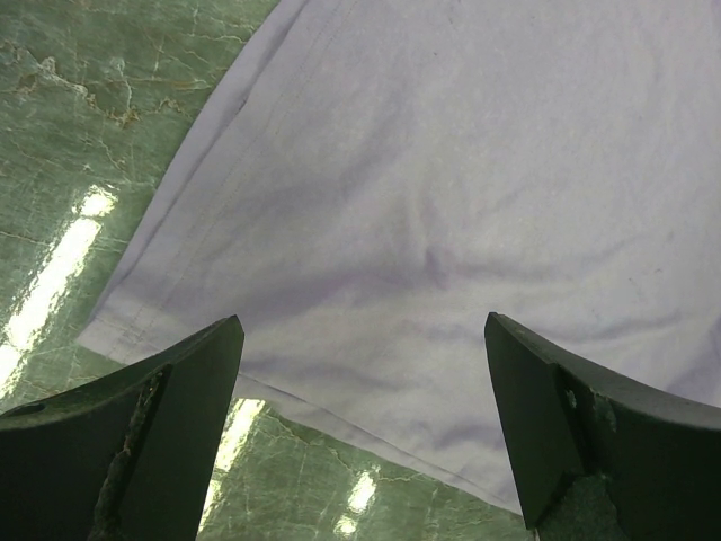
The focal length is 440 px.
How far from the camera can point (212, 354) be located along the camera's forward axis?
0.122 metres

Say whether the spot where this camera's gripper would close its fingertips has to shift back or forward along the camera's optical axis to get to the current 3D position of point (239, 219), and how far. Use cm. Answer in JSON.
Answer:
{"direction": "forward", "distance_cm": 6.6}

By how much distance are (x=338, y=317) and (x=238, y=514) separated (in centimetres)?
11.6

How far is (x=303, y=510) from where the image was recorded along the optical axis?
247 mm

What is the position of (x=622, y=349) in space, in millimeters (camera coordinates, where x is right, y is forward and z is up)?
(203, 348, -62)

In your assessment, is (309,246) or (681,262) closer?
(309,246)

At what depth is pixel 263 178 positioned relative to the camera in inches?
8.60

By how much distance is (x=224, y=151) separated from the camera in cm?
21.0

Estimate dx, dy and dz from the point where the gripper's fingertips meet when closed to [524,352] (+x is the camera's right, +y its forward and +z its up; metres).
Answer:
(0.042, -0.038, -0.002)

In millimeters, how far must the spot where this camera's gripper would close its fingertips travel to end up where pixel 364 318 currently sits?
99

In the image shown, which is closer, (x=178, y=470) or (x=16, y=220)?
(x=178, y=470)

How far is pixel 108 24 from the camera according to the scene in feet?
0.606

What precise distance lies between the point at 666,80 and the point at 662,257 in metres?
0.139

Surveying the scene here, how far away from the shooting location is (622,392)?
82 millimetres

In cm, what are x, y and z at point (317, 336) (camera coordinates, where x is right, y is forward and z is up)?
(-2.7, 23.7, -3.4)

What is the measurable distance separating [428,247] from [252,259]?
10.3cm

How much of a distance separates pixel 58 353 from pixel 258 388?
9.0cm

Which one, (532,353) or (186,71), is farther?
(186,71)

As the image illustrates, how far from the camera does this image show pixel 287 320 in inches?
9.07

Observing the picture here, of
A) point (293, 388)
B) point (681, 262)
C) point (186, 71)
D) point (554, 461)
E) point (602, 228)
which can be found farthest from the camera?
point (681, 262)

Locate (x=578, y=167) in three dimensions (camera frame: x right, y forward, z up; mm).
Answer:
(149, 309, 74)

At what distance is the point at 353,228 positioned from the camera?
0.791ft

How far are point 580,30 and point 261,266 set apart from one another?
0.878ft

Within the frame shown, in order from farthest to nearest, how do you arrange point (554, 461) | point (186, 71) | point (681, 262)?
point (681, 262) → point (186, 71) → point (554, 461)

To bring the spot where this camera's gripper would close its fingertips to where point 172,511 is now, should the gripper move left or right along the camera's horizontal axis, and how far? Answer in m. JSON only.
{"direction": "left", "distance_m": 0.041}

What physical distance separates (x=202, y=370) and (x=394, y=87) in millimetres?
191

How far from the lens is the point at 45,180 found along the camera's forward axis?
0.181m
